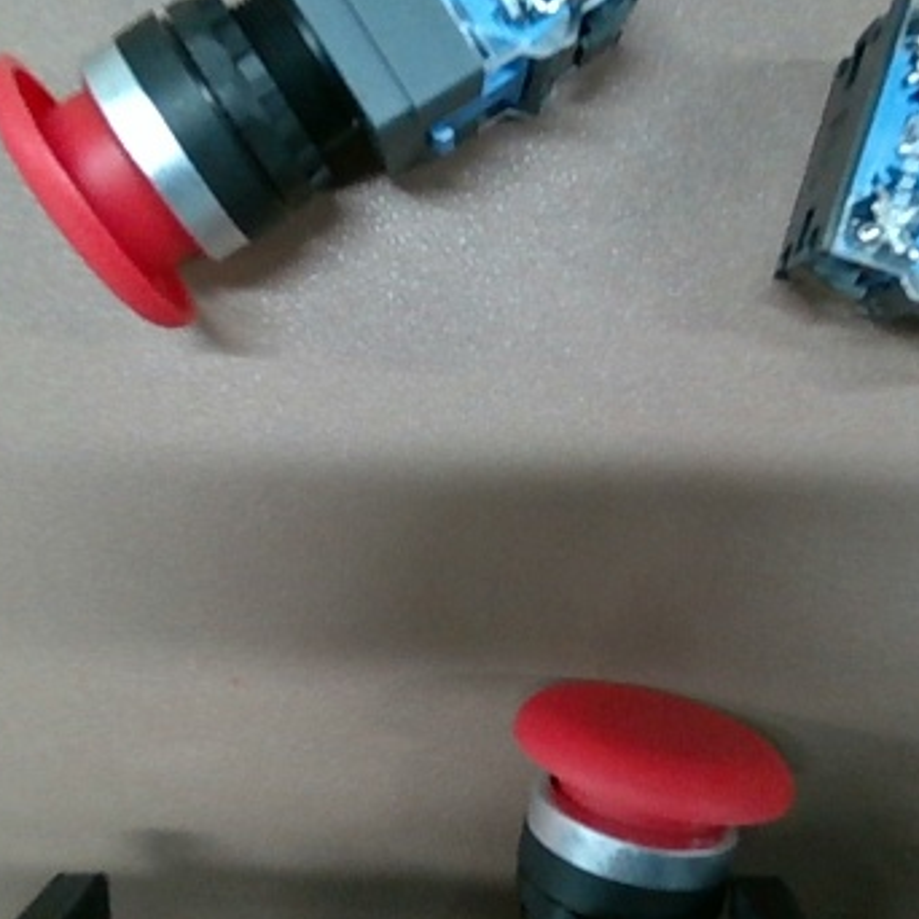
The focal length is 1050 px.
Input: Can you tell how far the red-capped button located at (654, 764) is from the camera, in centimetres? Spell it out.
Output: Fourteen centimetres
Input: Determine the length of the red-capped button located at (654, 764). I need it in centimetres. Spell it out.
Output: Four centimetres
